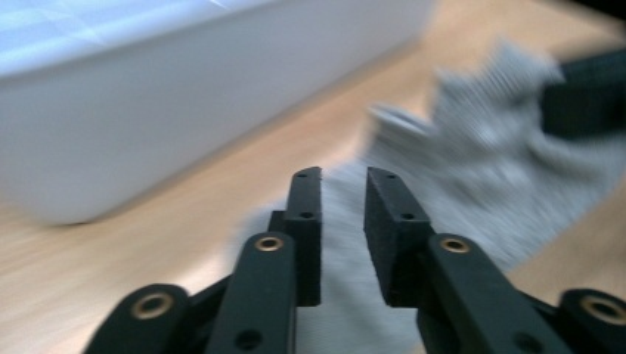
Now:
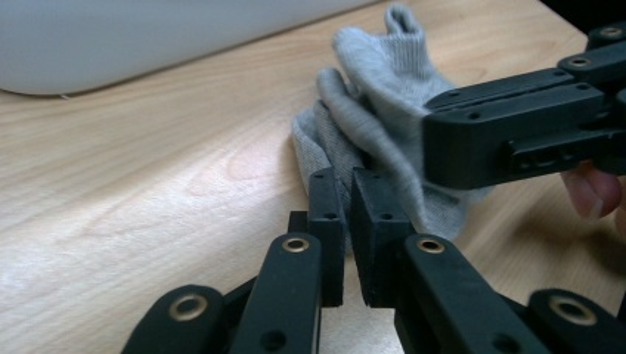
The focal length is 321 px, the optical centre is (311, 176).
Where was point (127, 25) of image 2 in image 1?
[137, 160]
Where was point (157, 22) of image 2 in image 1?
[162, 151]
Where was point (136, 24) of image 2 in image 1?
[144, 157]
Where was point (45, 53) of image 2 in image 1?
[75, 197]
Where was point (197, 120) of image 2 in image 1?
[202, 226]
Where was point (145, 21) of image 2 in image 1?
[151, 153]
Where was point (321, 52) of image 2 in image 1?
[323, 134]
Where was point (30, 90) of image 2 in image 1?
[69, 222]
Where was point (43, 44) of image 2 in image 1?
[73, 191]
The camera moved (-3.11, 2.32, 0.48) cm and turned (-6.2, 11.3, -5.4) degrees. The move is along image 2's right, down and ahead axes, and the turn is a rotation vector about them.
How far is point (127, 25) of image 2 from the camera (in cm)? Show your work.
Same point in image 1: (137, 160)
Lens distortion: small
With the camera's turn undone = (137, 160) rotated by (6.2, -11.3, 5.4) degrees = (45, 98)
Disparity in x = 45 - 127 = -82 px
Pixels from centre = 45 - 311 = -266 px
Depth = (focal length × move right - pixels from centre × move ahead) / disparity = (321 × (-3.11) - (-266) × 0.48) / (-82) = (-998.31 - (-127.68)) / (-82) = -870.63 / (-82) = 10.6 cm
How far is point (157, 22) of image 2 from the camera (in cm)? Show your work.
Same point in image 1: (162, 151)
Lens distortion: small
With the camera's turn undone = (162, 151) rotated by (6.2, -11.3, 5.4) degrees = (78, 91)
Disparity in x = 78 - 157 = -79 px
Pixels from centre = 78 - 311 = -233 px
Depth = (focal length × move right - pixels from centre × move ahead) / disparity = (321 × (-3.11) - (-233) × 0.48) / (-79) = (-998.31 - (-111.84)) / (-79) = -886.47 / (-79) = 11.2 cm
